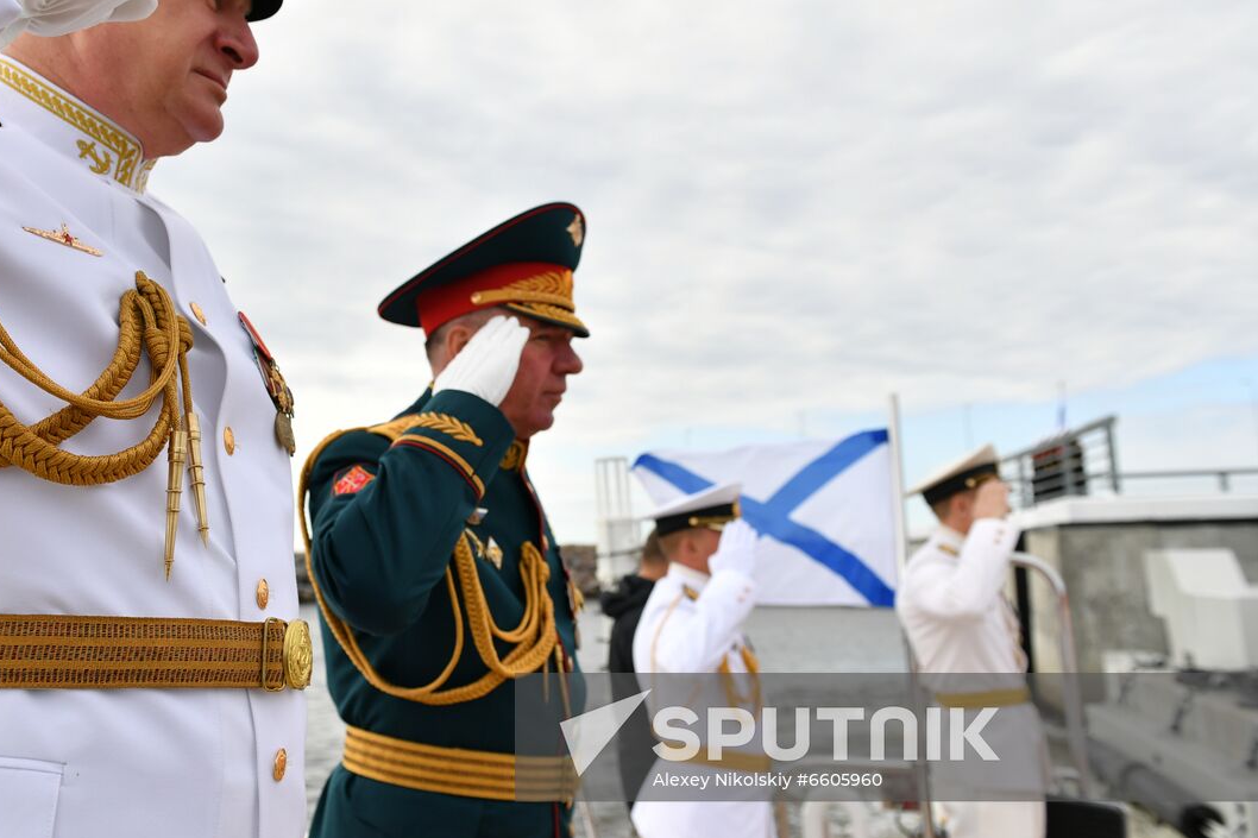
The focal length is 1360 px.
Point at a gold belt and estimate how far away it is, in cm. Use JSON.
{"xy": [44, 653], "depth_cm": 89.8}
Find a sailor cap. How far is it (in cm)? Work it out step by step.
Location: (697, 510)
Opposite edges: (642, 517), (737, 498)
Span in pixels = sqrt((737 - 642)^2 + (517 - 498)^2) = 97 px
Actual span ≈ 24.7 cm
Depth = focal length * actual span / span in pixels = 1360 * 24.7 / 97 = 346.3 cm
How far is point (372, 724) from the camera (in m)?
1.794
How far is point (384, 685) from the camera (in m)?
1.753
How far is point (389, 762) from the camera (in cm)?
175.0
